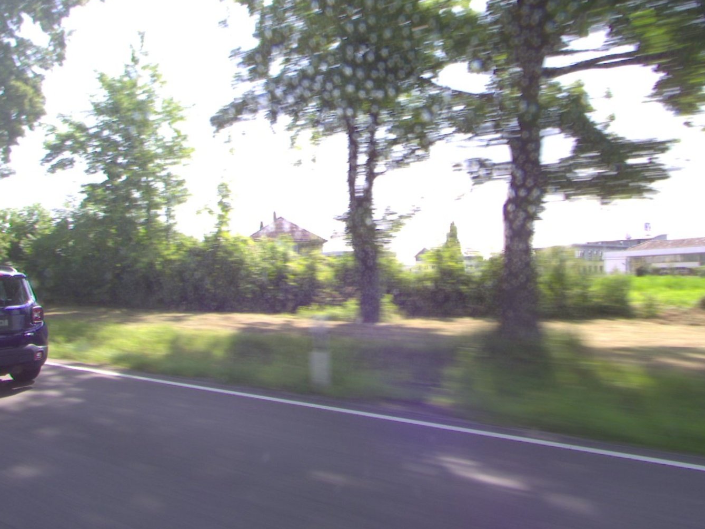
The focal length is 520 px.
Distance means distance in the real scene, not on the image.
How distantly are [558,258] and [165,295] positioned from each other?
15.5 m

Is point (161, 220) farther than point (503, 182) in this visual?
Yes

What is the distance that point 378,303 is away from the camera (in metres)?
16.1

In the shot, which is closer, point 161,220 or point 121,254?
point 121,254

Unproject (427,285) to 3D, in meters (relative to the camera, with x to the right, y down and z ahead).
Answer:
(2.92, 0.81, 20.30)

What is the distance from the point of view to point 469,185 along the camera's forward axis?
29.8ft

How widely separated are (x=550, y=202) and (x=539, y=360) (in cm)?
239

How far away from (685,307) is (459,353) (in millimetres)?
16108

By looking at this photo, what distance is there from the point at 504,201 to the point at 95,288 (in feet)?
61.6

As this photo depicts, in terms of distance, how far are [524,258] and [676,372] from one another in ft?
8.77

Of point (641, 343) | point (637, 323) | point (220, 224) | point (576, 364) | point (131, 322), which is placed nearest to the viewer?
point (576, 364)

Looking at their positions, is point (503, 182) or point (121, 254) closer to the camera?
point (503, 182)

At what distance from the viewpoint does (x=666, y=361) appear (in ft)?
27.0

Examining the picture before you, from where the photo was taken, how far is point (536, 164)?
8559mm

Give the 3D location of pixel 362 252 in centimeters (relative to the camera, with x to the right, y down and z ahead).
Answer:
(31, -36, 1624)

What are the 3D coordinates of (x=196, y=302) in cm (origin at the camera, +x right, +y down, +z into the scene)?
(-640, 149, 2108)

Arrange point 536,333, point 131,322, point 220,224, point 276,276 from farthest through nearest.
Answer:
1. point 276,276
2. point 220,224
3. point 131,322
4. point 536,333

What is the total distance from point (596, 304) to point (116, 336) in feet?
52.7

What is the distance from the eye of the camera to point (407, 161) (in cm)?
1569

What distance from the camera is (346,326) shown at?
1435 cm

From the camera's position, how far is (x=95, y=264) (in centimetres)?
2163

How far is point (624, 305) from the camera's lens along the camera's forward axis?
18.9m

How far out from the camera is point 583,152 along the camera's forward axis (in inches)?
286
